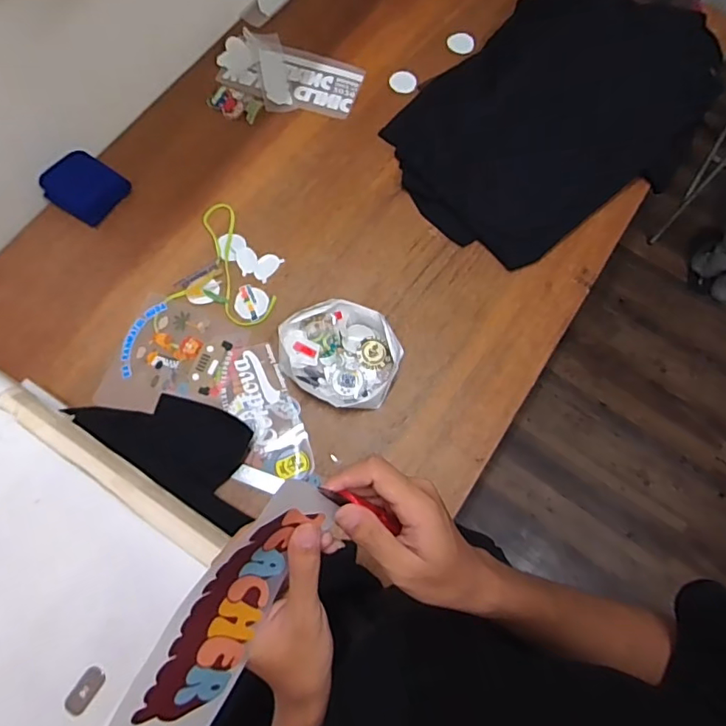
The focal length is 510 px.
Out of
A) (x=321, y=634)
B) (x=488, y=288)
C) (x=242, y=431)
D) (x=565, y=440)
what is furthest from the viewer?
(x=565, y=440)

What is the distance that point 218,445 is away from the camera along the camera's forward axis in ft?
2.599

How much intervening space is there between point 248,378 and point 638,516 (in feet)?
4.446

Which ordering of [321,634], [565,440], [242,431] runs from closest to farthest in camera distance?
[321,634] → [242,431] → [565,440]

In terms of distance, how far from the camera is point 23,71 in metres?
0.813

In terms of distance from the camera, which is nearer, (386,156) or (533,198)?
(533,198)

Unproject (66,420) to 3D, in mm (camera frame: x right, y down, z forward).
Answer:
(-386, 75, 669)

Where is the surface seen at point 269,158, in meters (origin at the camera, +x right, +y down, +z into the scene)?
(-0.181, -0.396, 0.994)

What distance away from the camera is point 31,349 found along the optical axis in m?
0.847

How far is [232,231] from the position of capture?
937 millimetres

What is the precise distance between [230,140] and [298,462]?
64.3cm

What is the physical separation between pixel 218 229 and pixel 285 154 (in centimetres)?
20.6

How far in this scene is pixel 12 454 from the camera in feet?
2.070

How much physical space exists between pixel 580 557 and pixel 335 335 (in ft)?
3.819

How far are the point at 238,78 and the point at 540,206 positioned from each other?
2.154ft

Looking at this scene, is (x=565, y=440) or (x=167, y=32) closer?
(x=167, y=32)

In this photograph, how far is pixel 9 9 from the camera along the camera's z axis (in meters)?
0.753

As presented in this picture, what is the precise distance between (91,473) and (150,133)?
68.8 centimetres

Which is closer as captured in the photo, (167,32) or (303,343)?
(303,343)

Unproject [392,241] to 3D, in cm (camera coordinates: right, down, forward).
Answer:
(5.5, -22.2, 93.8)

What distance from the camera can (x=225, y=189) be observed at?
96.6cm

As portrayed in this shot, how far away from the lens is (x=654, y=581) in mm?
1540

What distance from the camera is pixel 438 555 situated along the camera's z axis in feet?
1.072
